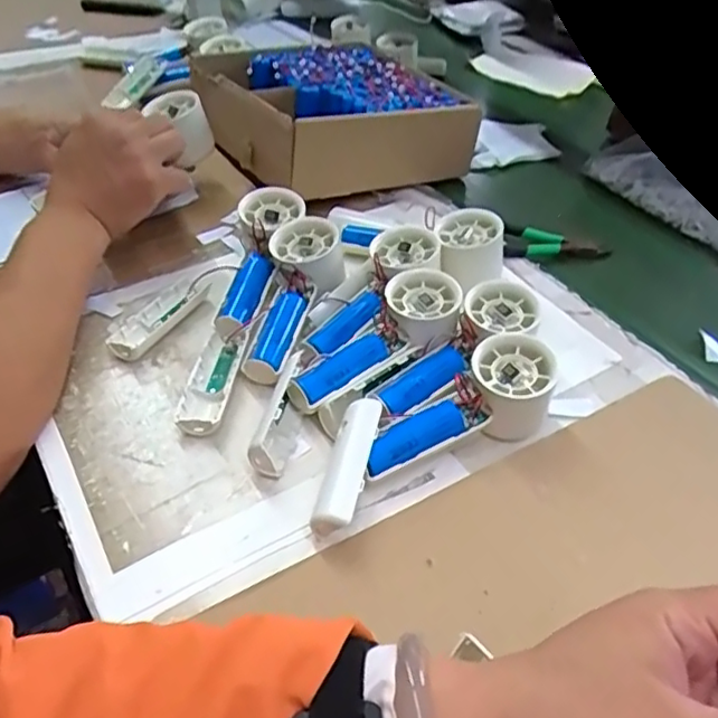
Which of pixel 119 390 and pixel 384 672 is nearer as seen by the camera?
pixel 384 672

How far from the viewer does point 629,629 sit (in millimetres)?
243

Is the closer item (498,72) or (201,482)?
(201,482)

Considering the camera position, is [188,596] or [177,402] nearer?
[188,596]

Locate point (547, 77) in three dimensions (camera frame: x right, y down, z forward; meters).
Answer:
(0.283, -0.422, 1.004)

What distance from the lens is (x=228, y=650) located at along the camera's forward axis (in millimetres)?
272

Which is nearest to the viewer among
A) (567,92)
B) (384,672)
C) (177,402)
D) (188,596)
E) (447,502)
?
(384,672)

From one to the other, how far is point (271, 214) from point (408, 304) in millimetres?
160

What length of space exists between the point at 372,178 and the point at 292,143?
109mm

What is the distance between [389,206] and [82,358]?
34.4 centimetres

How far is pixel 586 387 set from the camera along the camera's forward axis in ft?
1.67

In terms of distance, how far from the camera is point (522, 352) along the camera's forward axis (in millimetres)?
463

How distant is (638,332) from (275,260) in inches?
12.19

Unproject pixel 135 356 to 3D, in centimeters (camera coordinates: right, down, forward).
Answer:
(-17.0, -0.2, 51.0)

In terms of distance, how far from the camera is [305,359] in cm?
48.8

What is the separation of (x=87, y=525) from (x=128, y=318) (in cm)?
18.8

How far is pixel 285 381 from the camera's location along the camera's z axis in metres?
0.46

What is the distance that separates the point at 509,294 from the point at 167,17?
906 mm

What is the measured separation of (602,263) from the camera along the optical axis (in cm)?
65.3

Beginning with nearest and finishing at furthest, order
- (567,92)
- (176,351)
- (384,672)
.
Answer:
(384,672), (176,351), (567,92)

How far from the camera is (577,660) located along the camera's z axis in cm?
24.3

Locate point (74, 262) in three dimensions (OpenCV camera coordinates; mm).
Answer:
(-210, -71, 493)

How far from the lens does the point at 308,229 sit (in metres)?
0.56
